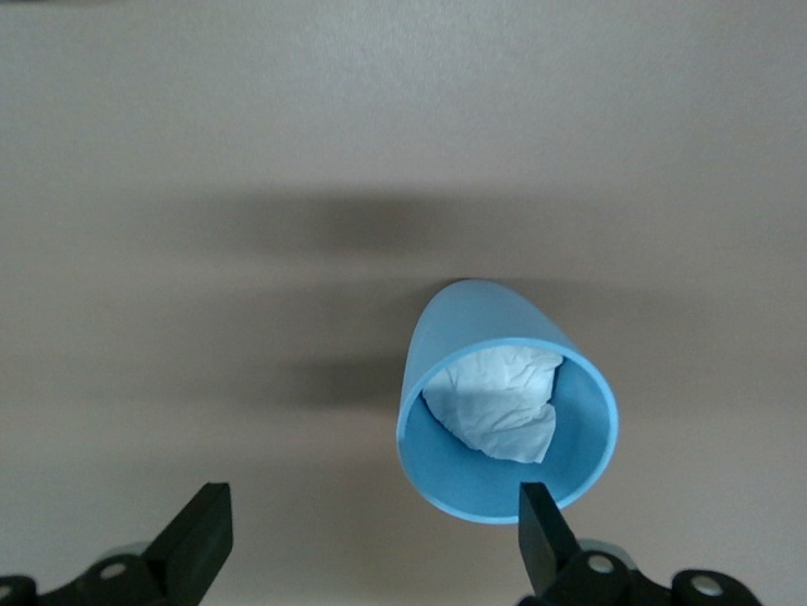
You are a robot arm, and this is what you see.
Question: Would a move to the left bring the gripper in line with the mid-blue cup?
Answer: no

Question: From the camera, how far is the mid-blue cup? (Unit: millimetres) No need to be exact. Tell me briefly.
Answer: The depth is 189 millimetres.

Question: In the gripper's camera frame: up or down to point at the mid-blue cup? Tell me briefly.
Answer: I'd say up.

